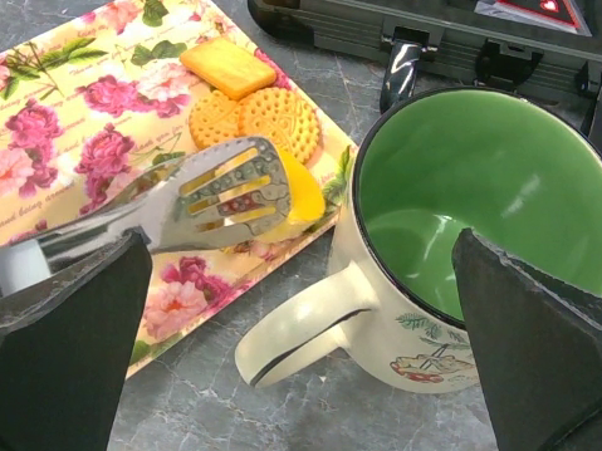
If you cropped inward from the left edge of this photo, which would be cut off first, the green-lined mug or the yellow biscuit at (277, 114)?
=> the yellow biscuit
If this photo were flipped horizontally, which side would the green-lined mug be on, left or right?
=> left
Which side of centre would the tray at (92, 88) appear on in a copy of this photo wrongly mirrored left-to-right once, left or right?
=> right
